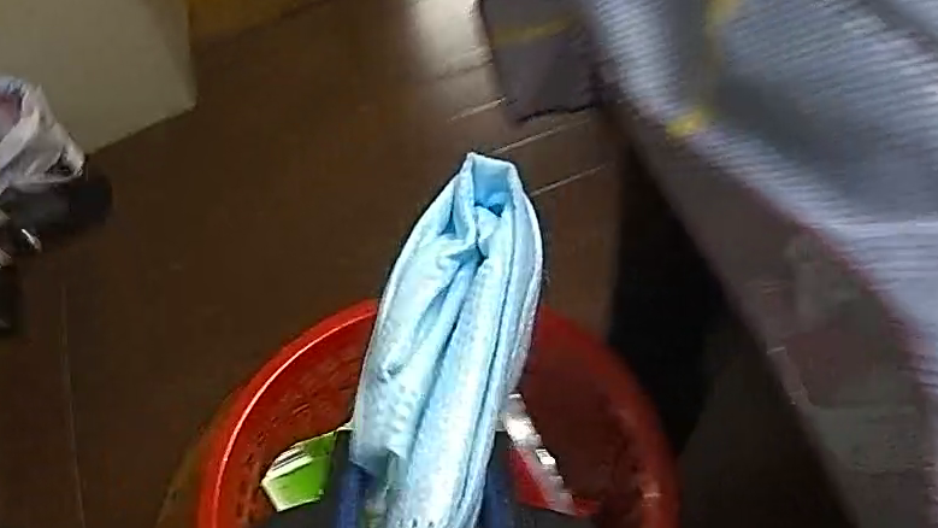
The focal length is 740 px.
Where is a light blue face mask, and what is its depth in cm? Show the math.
Position in the image: (459, 299)
Edge pixels: (368, 351), (510, 391)
Apparent size = √((510 − 368)² + (391 − 351)²) = 148 px
Actual size ≈ 2.1 cm
Distance from the camera = focal length × actual size ÷ apparent size = 740 × 2.1 ÷ 148 = 10.5 cm
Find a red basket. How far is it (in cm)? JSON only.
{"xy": [599, 424], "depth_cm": 33.9}
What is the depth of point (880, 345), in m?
0.156
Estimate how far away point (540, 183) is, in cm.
112.1
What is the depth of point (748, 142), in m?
0.179
